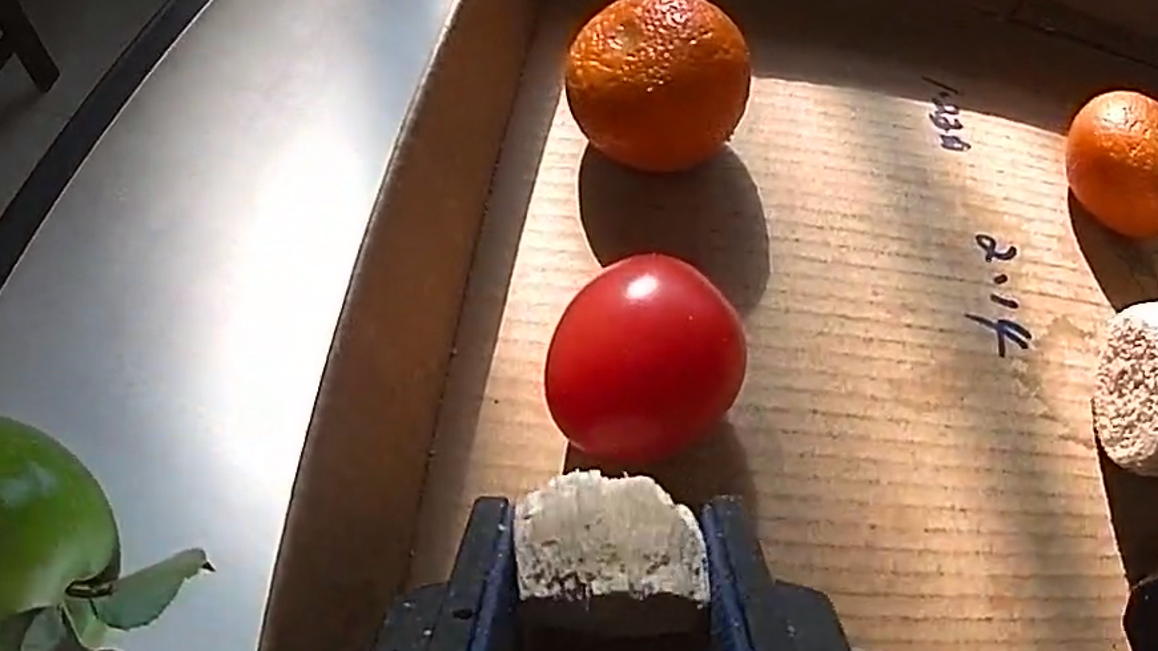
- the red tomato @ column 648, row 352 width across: 0.031 metres.
